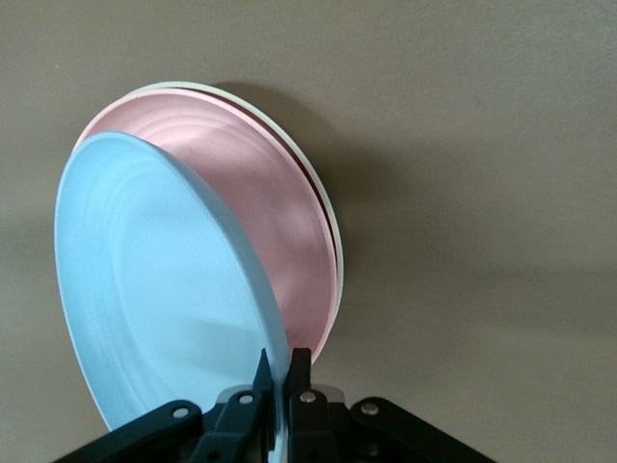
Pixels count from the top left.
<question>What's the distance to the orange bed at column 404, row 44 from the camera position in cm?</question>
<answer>not in the image</answer>
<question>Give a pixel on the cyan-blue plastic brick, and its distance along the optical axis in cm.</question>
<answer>not in the image</answer>
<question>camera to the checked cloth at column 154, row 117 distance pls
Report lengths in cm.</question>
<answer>no checked cloth in this image</answer>
